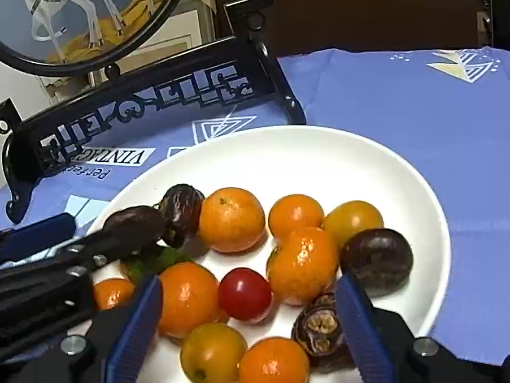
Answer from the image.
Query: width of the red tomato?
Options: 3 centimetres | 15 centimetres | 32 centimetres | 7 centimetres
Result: 3 centimetres
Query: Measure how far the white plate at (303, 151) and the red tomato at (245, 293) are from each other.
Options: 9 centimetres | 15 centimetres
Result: 15 centimetres
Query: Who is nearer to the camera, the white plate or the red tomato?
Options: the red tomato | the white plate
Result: the red tomato
